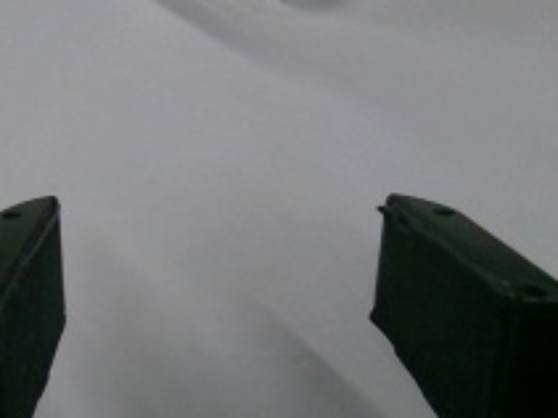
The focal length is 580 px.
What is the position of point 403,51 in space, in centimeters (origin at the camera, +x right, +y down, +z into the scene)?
(3.9, -5.0, 19.3)

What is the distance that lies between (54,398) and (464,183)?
0.374 feet

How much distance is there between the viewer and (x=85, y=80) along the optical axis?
0.178 metres

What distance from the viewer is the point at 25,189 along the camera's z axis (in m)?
0.150

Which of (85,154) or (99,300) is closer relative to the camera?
(99,300)

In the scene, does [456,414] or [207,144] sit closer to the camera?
[456,414]

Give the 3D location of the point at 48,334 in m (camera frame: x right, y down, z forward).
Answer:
(-0.035, 0.020, 0.085)

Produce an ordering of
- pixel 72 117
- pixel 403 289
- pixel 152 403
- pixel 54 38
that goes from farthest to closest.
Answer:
pixel 54 38
pixel 72 117
pixel 152 403
pixel 403 289

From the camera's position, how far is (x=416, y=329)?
0.305 feet

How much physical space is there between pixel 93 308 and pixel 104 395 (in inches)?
0.83

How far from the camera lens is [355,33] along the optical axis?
7.78 inches

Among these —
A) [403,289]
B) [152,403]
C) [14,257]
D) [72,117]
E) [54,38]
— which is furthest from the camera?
[54,38]

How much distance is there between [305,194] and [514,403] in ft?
0.282

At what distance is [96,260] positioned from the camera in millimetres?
138

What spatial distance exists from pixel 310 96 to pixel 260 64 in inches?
0.83

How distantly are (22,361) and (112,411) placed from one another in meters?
0.049

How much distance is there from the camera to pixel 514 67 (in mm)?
190

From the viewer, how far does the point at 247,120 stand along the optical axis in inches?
6.73

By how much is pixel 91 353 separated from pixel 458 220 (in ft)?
0.263

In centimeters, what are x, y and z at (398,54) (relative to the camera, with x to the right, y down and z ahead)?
(3.7, -5.0, 19.2)

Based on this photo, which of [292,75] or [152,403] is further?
[292,75]

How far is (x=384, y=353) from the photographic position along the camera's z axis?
12.9cm

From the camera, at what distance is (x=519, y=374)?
76 mm
